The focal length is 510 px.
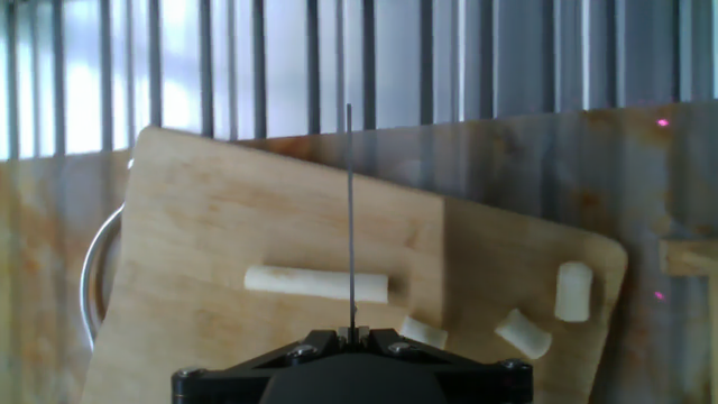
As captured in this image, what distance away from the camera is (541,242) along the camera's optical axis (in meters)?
0.32

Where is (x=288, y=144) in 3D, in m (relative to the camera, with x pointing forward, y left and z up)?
(0.362, 0.053, 0.038)

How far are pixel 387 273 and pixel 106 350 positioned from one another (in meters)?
0.21

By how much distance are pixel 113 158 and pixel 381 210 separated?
20.7 centimetres

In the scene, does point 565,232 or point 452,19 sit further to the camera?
point 452,19

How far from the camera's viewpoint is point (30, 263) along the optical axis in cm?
39.5

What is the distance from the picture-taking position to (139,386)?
1.196ft

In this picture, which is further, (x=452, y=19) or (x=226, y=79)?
(x=226, y=79)

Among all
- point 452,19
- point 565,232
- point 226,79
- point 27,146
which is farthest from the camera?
point 27,146

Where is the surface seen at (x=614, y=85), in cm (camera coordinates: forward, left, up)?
(33.1, -16.3, 7.3)

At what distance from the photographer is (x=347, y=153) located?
356 millimetres

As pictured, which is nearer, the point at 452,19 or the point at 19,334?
the point at 452,19

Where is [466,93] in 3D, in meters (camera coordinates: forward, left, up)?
(0.344, -0.070, 0.071)

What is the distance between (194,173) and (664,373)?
0.34 metres

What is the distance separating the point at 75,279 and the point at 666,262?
1.366 ft

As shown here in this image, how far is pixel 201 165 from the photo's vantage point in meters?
0.35

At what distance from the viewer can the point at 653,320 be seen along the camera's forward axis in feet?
1.07

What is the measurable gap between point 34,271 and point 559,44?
0.42 m

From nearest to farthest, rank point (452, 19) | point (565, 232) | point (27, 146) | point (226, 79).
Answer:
1. point (565, 232)
2. point (452, 19)
3. point (226, 79)
4. point (27, 146)

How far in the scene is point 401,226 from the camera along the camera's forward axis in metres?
0.33

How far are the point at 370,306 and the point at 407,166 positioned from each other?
9.8 cm

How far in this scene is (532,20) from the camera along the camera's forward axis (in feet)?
1.11

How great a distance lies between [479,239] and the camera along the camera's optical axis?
0.33 meters
